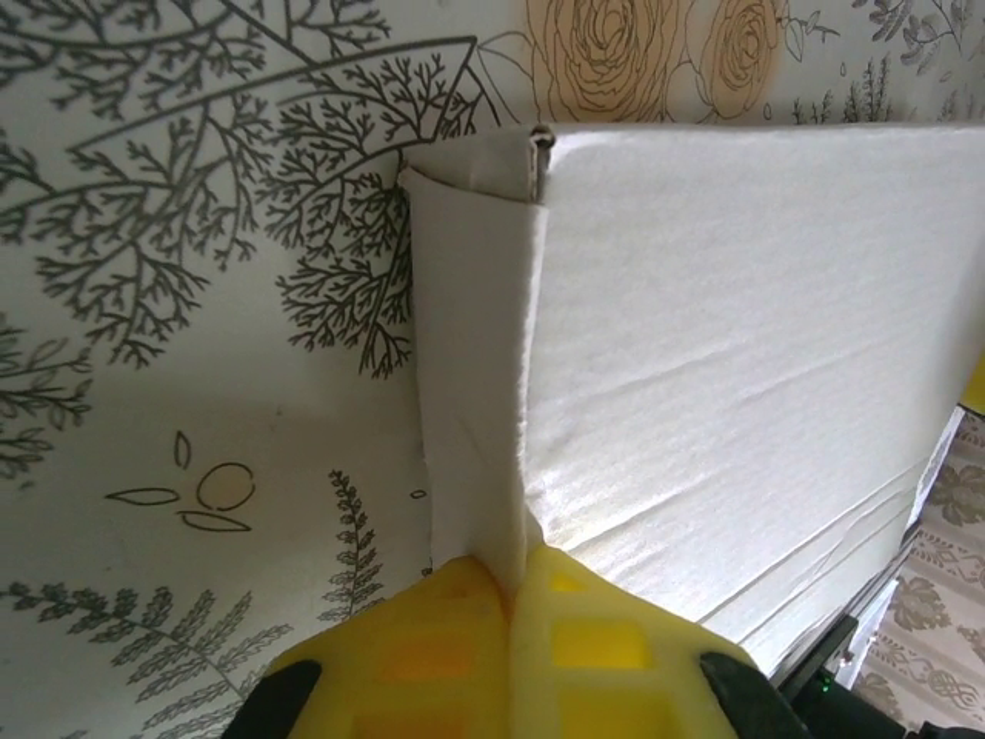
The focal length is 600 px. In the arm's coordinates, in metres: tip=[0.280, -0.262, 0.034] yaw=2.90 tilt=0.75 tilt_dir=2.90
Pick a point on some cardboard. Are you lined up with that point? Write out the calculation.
Cardboard: at (699, 339)
Where the gripper would land if it went straight down: (441, 536)
Error right in the picture ≈ 0.034 m
Error up in the picture ≈ 0.035 m
Picture right, in the arm's axes = (cos(yaw), sin(yaw)) = (cos(2.90), sin(2.90)) = (-0.971, 0.239)
Picture up, in the arm's axes = (-sin(yaw), cos(yaw)) = (-0.239, -0.971)
Move = error right × picture right + error up × picture up = 0.034 × (-0.971, 0.239) + 0.035 × (-0.239, -0.971) = (-0.041, -0.026) m
New position = tip + move = (0.280, -0.262) + (-0.041, -0.026) = (0.239, -0.288) m
Distance to move = √((-0.041)² + (-0.026)²) = 0.049 m
Lined up (within 0.02 m)? 0.049 ≥ 0.02, so no
